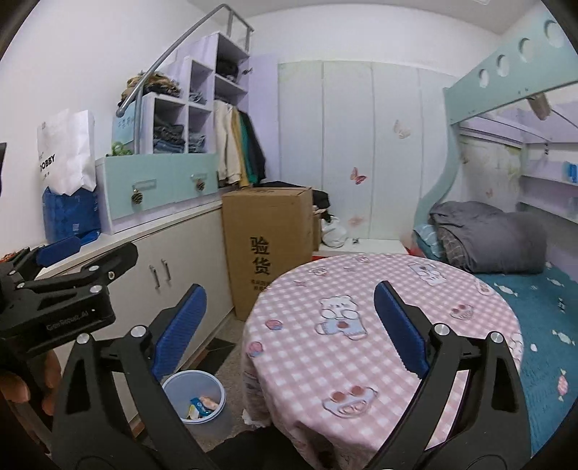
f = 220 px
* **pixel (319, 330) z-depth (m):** 0.34
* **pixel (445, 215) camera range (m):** 1.26
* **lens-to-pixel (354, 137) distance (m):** 1.55
